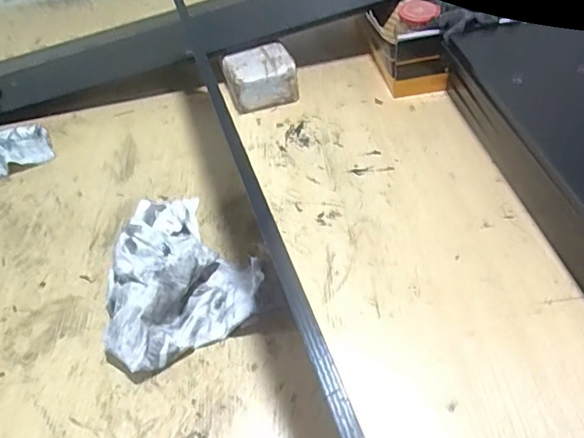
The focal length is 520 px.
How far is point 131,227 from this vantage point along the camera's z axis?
2.062 ft

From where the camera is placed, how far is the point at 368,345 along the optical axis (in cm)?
54.2

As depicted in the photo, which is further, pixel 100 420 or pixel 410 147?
pixel 410 147

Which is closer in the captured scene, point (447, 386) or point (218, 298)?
point (447, 386)

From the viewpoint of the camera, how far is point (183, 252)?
0.611 meters

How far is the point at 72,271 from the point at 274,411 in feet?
1.061

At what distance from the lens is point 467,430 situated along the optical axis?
471mm

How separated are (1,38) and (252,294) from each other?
0.941m

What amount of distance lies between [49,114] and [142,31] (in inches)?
9.06

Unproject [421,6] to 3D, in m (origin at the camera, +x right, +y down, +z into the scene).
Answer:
(0.212, -0.349, 0.851)

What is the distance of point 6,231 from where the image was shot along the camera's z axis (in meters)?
0.721

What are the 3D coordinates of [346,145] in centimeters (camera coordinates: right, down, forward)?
(8.4, -11.2, 78.9)

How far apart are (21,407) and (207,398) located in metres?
0.194

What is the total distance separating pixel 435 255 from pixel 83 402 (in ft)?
1.377

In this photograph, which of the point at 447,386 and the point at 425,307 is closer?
the point at 447,386

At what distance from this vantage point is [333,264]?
0.623 m

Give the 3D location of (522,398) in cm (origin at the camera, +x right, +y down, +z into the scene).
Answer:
(21.6, 16.8, 48.6)

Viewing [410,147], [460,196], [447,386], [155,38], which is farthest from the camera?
[155,38]

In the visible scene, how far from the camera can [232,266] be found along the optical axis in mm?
644

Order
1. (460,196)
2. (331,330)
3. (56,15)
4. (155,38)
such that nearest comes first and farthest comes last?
(331,330), (460,196), (155,38), (56,15)

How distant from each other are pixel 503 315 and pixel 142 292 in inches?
15.49

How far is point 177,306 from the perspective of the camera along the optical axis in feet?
1.904

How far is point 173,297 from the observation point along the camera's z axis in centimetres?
56.4
